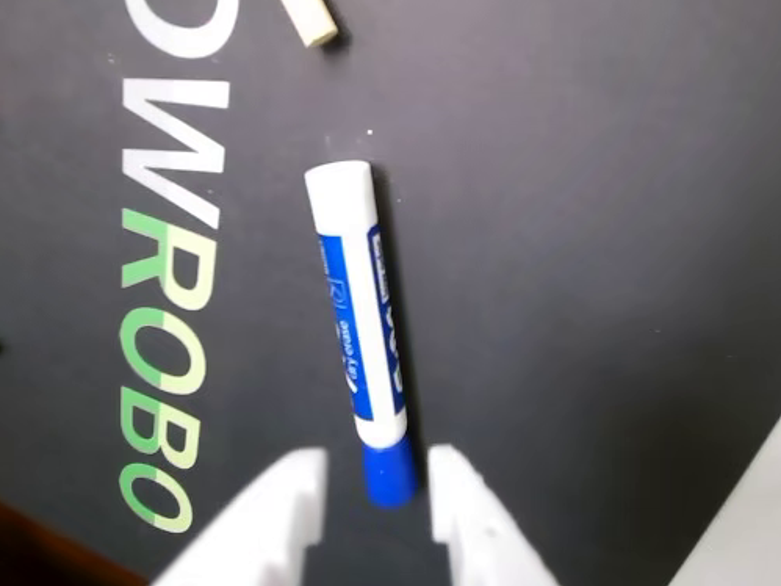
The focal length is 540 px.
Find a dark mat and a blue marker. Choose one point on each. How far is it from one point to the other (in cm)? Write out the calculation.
Dark mat: at (603, 149), depth ≈ 13.9 cm
Blue marker: at (356, 314), depth ≈ 15.7 cm
Gap across the image ≈ 7.9 cm
Depth gap = 15.7 − 13.9 = 1.8 cm
Straight-line distance = √(gap across the image² + depth gap²) = √(7.9² + 1.8²) = 8.1 cm
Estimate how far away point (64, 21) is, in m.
0.171
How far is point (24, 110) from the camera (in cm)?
18.8
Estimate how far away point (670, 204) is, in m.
0.139
